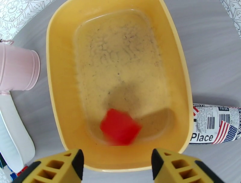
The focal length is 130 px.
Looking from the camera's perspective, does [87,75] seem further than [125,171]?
Yes

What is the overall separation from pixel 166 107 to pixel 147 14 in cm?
14.8

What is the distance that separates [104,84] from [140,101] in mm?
60

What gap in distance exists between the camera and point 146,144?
172mm

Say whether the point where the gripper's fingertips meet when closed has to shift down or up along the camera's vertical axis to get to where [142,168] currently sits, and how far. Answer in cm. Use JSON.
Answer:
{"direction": "down", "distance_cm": 3.7}

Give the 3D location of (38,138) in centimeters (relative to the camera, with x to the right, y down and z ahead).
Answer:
(-19.0, 10.5, 23.1)

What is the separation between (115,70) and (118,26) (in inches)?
2.85

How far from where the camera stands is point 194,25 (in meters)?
0.168

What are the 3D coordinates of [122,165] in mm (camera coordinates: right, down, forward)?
(3, 88, 134)

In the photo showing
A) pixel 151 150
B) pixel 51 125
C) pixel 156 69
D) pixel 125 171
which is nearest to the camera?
pixel 125 171

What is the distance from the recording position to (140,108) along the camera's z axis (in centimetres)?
18.5

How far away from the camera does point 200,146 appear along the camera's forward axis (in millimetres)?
172

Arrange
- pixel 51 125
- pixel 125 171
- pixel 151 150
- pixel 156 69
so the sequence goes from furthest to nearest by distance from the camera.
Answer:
1. pixel 51 125
2. pixel 156 69
3. pixel 151 150
4. pixel 125 171

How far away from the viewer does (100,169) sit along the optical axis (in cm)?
13.3

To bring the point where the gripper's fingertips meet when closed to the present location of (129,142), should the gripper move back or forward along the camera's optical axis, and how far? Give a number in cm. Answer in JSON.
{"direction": "forward", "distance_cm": 8.1}

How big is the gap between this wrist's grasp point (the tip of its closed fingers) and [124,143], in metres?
0.086

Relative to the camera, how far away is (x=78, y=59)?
7.75 inches

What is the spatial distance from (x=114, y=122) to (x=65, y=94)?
7.8cm

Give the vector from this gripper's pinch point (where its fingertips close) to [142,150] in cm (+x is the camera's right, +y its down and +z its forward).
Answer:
(2.9, 3.1, 7.1)

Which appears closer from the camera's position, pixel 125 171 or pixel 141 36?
pixel 125 171

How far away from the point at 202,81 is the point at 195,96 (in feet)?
0.096

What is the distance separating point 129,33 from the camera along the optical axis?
18.2cm

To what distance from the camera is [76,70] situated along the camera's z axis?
0.196 meters

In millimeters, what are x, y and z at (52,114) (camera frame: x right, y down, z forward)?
(-131, 43, 217)

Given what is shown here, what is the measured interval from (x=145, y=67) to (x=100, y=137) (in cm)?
13.0

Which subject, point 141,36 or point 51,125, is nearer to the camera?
point 141,36

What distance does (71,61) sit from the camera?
0.190 meters
